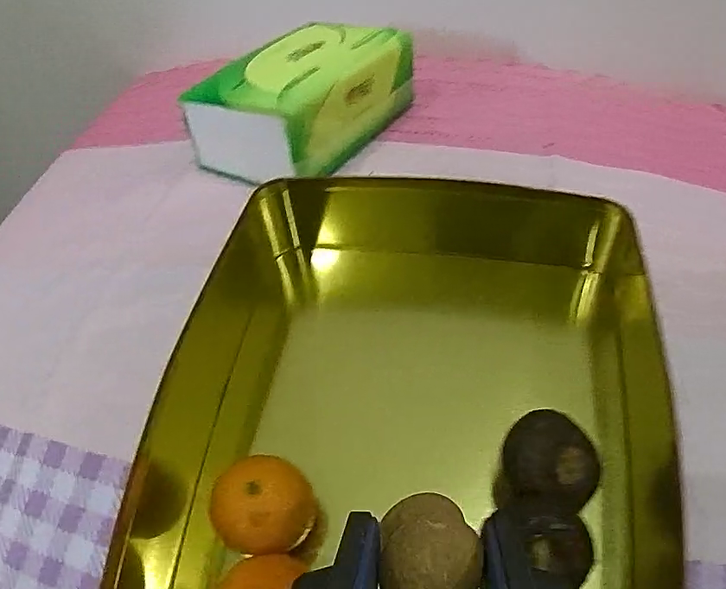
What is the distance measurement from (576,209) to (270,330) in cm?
15.3

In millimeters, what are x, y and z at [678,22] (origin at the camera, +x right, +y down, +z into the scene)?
(248, -245, 349)

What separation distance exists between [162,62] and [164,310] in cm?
37.5

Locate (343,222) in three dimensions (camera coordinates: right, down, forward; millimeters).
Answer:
(-10, -36, 266)

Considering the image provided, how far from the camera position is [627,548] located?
164 mm

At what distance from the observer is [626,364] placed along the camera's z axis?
0.686 feet

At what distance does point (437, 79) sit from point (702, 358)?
12.04 inches

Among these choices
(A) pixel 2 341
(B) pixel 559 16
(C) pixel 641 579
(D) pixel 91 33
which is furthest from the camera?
(D) pixel 91 33

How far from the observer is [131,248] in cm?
31.4

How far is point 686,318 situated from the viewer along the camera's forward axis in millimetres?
235

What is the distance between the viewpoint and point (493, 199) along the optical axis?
239mm

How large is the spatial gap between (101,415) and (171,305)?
7.0cm

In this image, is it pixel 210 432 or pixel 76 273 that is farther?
pixel 76 273

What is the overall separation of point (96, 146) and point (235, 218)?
21.1 centimetres

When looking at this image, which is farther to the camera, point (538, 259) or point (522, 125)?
point (522, 125)

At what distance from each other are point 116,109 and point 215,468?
41.2cm

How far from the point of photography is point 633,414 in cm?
19.2

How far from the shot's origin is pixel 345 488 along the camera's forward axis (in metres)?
0.197

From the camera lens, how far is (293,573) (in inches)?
5.99

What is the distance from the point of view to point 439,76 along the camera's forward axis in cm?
42.0

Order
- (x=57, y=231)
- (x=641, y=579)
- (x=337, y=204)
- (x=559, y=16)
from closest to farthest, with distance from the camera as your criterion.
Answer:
(x=641, y=579), (x=337, y=204), (x=57, y=231), (x=559, y=16)

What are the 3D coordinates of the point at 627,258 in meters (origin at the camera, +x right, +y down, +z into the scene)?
(0.114, -0.019, 0.213)

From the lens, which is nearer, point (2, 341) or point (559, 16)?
point (2, 341)
